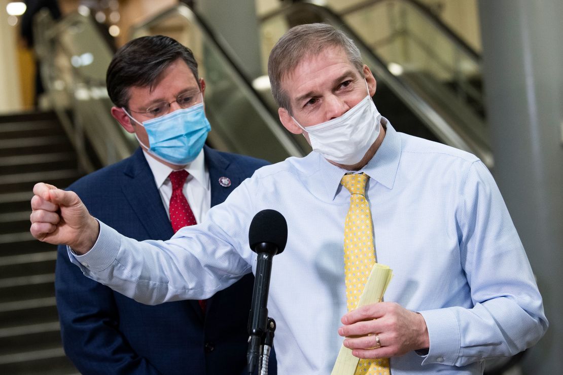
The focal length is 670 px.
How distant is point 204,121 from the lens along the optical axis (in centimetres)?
270

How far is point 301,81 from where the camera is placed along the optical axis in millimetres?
1922

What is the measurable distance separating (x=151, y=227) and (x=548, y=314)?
10.3ft

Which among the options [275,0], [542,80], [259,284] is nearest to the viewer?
[259,284]

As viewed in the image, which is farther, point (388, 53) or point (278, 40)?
point (388, 53)

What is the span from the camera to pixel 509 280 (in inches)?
68.9

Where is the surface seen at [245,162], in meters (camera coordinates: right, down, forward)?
(-0.15, -0.11, 2.85)

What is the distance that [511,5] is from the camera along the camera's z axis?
4625 millimetres

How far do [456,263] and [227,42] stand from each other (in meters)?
6.18

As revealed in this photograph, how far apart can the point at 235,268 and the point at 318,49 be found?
0.74 m

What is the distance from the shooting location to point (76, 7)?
16.6m

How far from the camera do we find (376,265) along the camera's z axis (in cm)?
164

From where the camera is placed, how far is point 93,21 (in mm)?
8141

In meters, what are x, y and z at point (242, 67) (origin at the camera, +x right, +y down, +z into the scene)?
(-0.38, -1.17, 6.49)

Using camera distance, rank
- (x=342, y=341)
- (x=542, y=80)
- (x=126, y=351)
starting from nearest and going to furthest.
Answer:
1. (x=342, y=341)
2. (x=126, y=351)
3. (x=542, y=80)

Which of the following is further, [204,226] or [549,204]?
[549,204]

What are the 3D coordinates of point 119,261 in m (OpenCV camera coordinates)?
(-0.45, 0.21, 1.88)

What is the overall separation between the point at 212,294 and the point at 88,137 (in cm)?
555

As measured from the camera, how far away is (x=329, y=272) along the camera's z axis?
1.92 meters

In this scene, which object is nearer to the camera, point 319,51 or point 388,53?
point 319,51

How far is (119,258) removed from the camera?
1.88m

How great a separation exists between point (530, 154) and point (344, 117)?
9.94 ft

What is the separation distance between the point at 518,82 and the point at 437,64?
192 inches
